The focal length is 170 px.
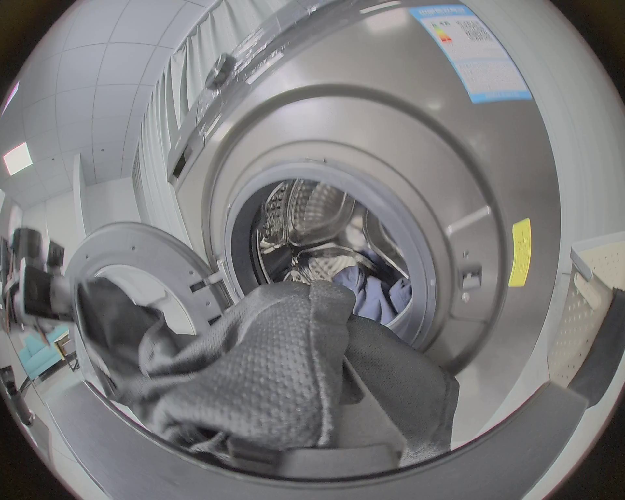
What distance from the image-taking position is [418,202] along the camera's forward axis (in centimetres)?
12.4

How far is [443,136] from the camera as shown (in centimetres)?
9.2

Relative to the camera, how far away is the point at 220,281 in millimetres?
325

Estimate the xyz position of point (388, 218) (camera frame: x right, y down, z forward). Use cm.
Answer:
(6.4, -2.6, 13.6)

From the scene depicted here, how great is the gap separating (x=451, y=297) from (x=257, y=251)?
1.098 feet

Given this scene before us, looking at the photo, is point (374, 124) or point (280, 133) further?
point (280, 133)

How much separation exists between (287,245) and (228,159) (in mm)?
397

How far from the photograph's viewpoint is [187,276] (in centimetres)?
27.3

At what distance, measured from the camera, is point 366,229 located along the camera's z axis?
16.76 inches

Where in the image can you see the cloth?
(273,364)

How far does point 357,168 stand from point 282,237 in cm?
47.2

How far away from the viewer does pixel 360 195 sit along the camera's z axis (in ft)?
0.47

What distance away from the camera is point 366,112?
0.376ft

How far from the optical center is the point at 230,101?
163 millimetres

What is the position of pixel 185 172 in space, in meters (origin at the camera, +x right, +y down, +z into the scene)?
(-0.260, -0.157, 0.275)

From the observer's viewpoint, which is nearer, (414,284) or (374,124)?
(374,124)

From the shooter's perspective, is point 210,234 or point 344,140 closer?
point 344,140

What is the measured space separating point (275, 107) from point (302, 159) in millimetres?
71
